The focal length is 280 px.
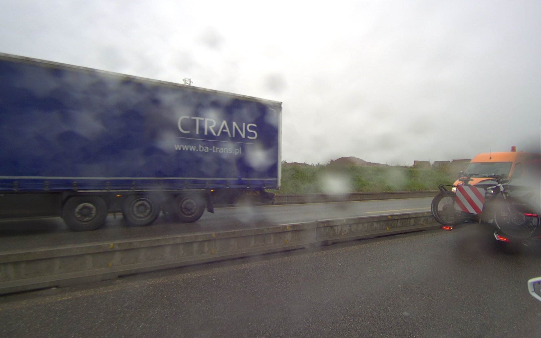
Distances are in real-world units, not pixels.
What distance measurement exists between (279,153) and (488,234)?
6450 millimetres

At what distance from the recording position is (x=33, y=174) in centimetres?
654

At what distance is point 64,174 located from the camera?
6.84 metres

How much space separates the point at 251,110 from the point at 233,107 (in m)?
0.60

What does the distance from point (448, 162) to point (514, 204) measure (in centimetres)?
123

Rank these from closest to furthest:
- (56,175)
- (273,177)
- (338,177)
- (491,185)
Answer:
(491,185) < (56,175) < (273,177) < (338,177)

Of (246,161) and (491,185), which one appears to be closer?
(491,185)

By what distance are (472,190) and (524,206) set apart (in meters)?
0.79

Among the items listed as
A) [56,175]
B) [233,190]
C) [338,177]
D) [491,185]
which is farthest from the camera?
[338,177]

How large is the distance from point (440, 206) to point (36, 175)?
9.01m

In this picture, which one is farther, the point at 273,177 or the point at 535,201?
the point at 273,177

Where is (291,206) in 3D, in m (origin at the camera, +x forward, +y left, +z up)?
(10.07, -0.68, -1.25)

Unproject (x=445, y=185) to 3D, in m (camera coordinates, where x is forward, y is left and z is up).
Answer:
(5.53, -3.44, -0.28)

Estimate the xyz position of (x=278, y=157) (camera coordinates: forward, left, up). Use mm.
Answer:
(9714, -221, 460)

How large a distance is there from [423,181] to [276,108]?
5.60 m

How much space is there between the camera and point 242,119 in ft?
30.1

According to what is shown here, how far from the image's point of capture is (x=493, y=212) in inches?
208

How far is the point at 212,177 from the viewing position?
8.74 meters

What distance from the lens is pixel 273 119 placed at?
977cm

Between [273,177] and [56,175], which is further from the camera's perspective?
[273,177]

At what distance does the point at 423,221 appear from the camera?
18.2 feet

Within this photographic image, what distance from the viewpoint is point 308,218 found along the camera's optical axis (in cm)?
977

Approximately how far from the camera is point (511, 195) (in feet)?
16.0
